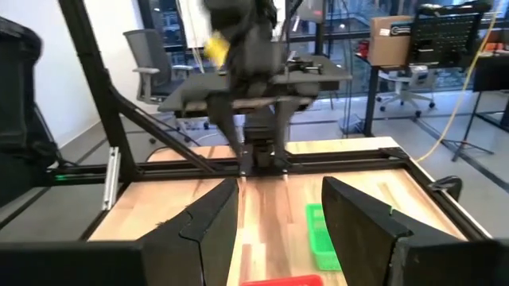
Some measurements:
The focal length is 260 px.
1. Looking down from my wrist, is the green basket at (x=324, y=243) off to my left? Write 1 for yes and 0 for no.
0
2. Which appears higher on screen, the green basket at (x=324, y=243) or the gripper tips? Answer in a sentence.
The gripper tips are higher in the photo.
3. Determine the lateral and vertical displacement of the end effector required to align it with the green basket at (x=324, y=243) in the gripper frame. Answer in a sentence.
You'd move 0.107 m right and 0.283 m down.
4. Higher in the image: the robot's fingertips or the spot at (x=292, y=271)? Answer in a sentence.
The robot's fingertips are higher in the image.
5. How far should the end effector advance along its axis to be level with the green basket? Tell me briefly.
Roughly 0.280 m ahead of the tips.
